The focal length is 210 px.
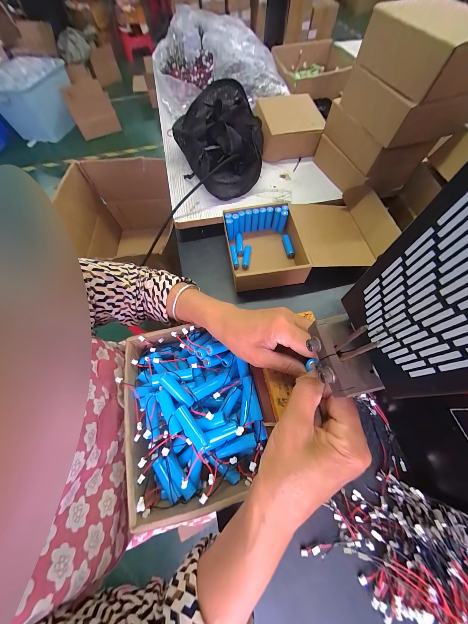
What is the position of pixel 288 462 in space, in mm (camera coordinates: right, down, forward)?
(37, 103, 142)

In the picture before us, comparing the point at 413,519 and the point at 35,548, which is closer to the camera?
the point at 35,548

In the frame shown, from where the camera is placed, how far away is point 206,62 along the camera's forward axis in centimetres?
57.7

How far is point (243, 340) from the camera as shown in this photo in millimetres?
214

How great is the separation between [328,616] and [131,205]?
3.146 ft

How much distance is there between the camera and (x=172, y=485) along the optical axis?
23.7 cm

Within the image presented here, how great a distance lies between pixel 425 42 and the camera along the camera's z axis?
37.7cm

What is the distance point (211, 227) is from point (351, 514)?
20.11 inches

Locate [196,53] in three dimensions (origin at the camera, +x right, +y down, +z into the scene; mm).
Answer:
(-111, -760, 608)

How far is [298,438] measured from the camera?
146 mm

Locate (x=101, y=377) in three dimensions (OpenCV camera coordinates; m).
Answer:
(-0.161, 0.080, 0.252)

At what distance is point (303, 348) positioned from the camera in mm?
193

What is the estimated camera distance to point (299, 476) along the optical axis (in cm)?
13.7

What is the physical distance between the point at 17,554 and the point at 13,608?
28 millimetres

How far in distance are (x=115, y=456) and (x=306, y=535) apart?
24.6 cm

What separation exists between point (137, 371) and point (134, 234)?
2.206ft

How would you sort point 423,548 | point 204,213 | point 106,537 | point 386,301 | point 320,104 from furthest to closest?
1. point 320,104
2. point 204,213
3. point 423,548
4. point 106,537
5. point 386,301

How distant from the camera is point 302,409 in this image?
0.155 metres

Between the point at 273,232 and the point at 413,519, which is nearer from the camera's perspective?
the point at 413,519

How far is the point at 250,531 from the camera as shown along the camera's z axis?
0.142 m

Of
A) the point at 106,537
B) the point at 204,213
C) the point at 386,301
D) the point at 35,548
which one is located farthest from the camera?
the point at 204,213

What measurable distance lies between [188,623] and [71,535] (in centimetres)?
11.7

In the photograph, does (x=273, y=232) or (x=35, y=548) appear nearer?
(x=35, y=548)
